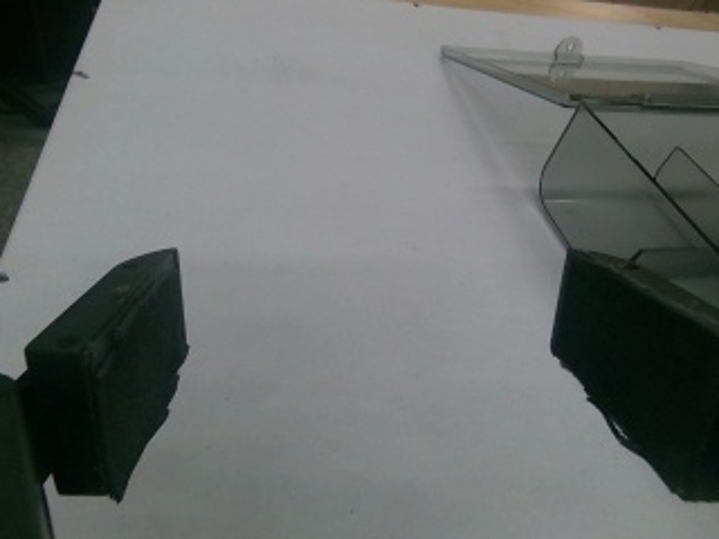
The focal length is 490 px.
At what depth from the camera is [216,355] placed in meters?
0.144

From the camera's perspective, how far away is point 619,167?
0.589 feet

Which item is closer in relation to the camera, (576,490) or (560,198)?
(576,490)

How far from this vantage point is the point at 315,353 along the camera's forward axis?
0.152 m

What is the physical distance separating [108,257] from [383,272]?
96 mm

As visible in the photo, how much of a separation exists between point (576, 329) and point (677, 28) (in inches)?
16.53

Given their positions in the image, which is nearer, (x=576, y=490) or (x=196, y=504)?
(x=196, y=504)

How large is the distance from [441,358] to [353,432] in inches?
1.58

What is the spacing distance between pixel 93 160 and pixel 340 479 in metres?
0.156

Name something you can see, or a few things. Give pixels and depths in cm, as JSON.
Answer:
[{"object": "box", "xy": [652, 192], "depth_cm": 16.8}]

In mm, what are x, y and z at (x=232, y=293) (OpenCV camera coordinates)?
(-43, 8, 160)

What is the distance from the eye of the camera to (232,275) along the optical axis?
16.5 cm

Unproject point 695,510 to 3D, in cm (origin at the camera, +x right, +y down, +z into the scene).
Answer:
(9.2, 6.7, 14.1)

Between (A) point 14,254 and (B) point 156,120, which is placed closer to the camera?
(A) point 14,254

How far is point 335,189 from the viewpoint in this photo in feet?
0.674

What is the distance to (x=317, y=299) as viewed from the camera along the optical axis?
16.6cm

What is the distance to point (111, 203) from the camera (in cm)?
17.6

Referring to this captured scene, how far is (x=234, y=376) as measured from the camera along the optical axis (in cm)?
14.1
